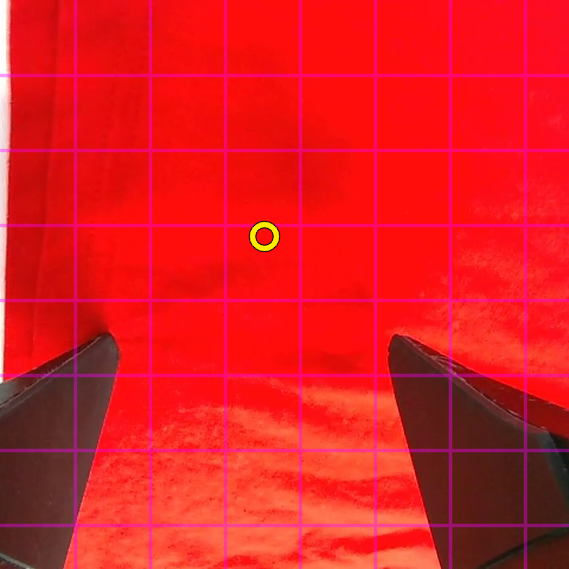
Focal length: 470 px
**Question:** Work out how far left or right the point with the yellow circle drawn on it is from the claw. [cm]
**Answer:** Right 0.7 centimeters

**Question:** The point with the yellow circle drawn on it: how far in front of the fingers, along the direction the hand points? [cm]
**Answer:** 1.8 centimeters

